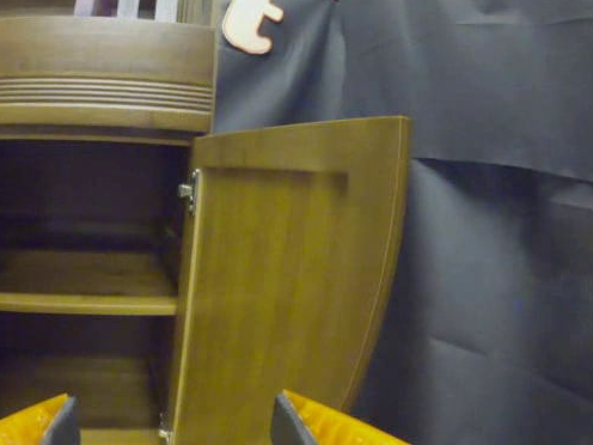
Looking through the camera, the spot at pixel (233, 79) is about 98.3 cm away.
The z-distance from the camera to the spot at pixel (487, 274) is 77.0 cm.
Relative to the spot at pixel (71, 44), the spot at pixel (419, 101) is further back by 57.6 cm.
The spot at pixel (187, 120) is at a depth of 39.0 cm.
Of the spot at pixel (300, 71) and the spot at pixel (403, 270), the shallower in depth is the spot at pixel (403, 270).
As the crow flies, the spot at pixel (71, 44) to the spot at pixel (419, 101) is 80.6 cm.
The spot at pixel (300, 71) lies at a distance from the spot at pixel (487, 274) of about 81.6 cm.
